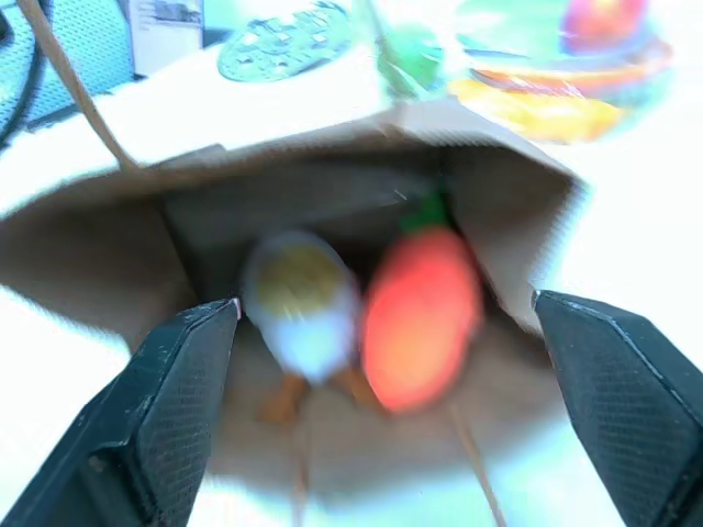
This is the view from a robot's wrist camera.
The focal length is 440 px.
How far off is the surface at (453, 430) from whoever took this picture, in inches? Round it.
8 in
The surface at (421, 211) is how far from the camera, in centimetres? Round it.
24 cm
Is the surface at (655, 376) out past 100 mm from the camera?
No
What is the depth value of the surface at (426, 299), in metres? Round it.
0.20 m
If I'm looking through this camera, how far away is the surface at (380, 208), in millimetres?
241 mm
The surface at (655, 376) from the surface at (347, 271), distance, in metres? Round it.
0.17 m
